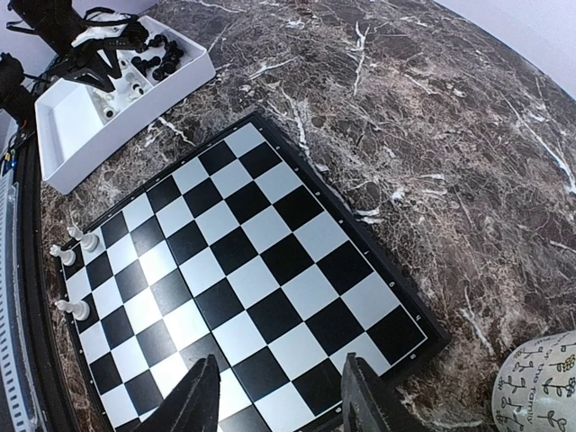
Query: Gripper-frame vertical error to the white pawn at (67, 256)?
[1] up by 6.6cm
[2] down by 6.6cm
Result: [2] down by 6.6cm
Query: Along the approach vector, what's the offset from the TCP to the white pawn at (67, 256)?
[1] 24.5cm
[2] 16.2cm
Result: [2] 16.2cm
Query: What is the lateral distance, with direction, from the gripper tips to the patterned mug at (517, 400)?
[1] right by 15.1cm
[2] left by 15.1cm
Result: [1] right by 15.1cm
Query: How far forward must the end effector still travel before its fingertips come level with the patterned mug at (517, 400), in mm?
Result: 7mm.
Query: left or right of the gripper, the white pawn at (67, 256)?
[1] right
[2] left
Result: [2] left
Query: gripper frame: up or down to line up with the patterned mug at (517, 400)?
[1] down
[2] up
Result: [1] down
